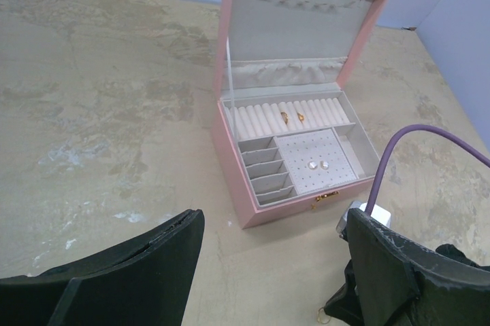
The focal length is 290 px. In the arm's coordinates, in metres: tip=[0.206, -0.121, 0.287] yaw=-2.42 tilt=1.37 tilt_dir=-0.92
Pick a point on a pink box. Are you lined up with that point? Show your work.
Pink box: pixel (298, 155)
Going straight down, the gripper lands at: (208, 287)
Error right in the image ≈ 0.095 m
Error up in the image ≈ 0.175 m
Image right, in the arm's axes = (cos(yaw), sin(yaw)) = (cos(-2.42), sin(-2.42)) = (-0.751, -0.661)
Image up, in the arm's axes = (-sin(yaw), cos(yaw)) = (0.661, -0.751)
Move = error right × image right + error up × image up = 0.095 × (-0.751, -0.661) + 0.175 × (0.661, -0.751) = (0.044, -0.194) m
New position = tip + move = (0.206, -0.121) + (0.044, -0.194) = (0.250, -0.315) m
Length of the move = √(0.044² + (-0.194)²) = 0.199 m
Lined up (within 0.02 m)? 0.199 ≥ 0.02, so no
